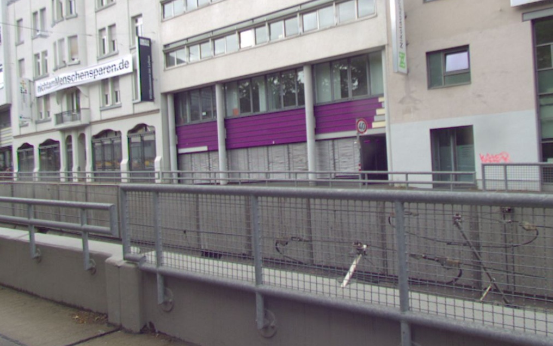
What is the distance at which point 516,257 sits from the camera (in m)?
10.2

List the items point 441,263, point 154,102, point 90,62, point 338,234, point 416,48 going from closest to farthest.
point 441,263
point 338,234
point 416,48
point 154,102
point 90,62

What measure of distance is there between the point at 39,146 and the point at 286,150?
25.2 meters

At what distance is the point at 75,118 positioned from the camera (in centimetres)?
4127

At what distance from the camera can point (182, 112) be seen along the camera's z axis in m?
35.2

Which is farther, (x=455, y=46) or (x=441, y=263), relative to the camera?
(x=455, y=46)

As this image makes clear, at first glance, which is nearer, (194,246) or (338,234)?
(338,234)

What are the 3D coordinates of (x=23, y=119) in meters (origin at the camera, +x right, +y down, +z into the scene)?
(-21.08, -4.33, 44.39)

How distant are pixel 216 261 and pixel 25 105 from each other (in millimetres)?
35622

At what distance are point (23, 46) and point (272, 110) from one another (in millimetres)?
27373

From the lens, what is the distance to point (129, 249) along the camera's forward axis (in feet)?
58.5

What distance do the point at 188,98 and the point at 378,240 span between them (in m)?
24.2

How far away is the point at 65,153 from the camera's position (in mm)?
41719

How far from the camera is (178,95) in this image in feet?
115

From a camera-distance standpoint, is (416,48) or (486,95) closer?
(486,95)

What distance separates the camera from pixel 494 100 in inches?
856

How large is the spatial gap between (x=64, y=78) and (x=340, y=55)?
77.4ft

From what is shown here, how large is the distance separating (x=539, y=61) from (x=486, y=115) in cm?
269

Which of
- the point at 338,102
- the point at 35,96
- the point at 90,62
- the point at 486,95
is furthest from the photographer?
the point at 35,96

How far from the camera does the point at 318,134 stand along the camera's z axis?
27811mm

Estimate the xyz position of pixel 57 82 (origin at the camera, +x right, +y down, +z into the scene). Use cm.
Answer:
(-1674, -673, 4084)

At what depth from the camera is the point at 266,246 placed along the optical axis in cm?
1404

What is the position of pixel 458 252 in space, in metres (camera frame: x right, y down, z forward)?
(3.57, 1.51, 10.85)
